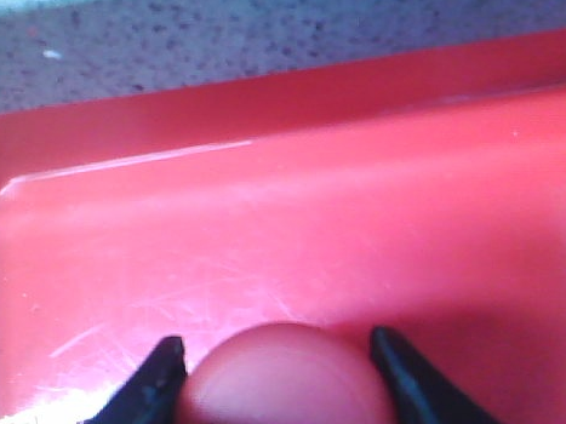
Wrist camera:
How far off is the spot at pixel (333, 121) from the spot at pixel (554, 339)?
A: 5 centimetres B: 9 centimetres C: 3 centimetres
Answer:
B
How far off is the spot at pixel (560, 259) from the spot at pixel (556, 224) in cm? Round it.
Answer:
1 centimetre
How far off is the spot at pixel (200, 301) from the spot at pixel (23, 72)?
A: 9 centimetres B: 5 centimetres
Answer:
A
